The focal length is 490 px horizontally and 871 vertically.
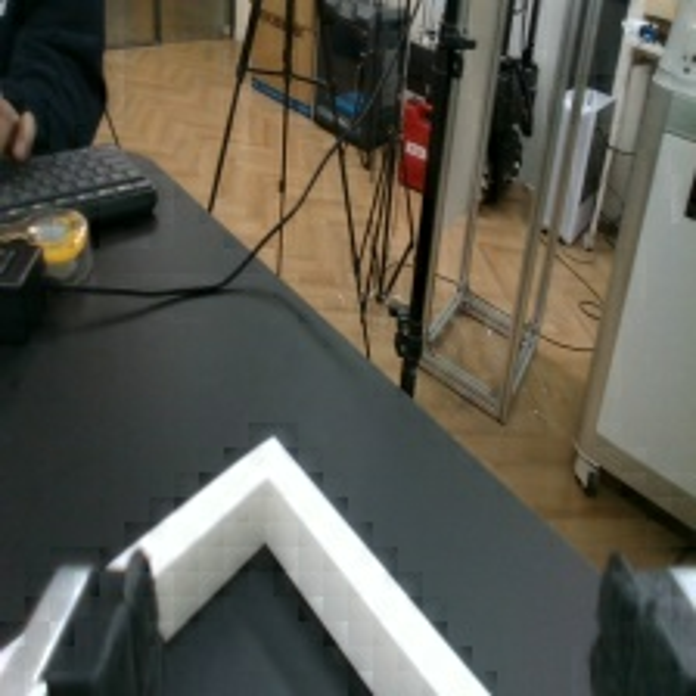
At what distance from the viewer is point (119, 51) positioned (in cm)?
436.7

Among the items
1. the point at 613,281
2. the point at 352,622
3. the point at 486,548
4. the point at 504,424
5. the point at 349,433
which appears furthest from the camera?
the point at 504,424

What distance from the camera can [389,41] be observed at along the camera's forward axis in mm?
3566

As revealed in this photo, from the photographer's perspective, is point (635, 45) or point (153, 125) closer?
point (635, 45)

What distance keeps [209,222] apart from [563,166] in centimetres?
220.1

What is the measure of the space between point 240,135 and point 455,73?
3.286m

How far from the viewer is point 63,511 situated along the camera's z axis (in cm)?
32.4

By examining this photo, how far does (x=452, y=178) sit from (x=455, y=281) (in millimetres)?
593

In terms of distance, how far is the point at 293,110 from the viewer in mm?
4309

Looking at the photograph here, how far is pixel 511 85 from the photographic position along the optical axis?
3459 mm

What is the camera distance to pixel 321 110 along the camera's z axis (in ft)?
13.456

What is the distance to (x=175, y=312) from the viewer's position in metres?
0.483

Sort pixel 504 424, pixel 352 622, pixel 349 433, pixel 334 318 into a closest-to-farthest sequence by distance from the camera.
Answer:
pixel 352 622 < pixel 349 433 < pixel 504 424 < pixel 334 318

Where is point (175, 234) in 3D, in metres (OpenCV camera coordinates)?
(-0.209, -0.072, 0.580)

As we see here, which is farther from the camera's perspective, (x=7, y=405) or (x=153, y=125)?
(x=153, y=125)

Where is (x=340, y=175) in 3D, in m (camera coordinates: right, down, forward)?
(-0.090, -0.675, 3.518)

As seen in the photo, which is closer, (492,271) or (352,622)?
(352,622)

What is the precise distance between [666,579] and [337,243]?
278.5 centimetres

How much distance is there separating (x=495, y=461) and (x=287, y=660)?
1771 mm

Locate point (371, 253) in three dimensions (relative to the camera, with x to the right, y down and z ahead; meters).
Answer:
(0.100, -0.272, 2.647)

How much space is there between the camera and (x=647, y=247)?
1.641 meters

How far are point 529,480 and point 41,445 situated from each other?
181.7cm

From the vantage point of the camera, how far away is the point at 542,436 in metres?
2.080
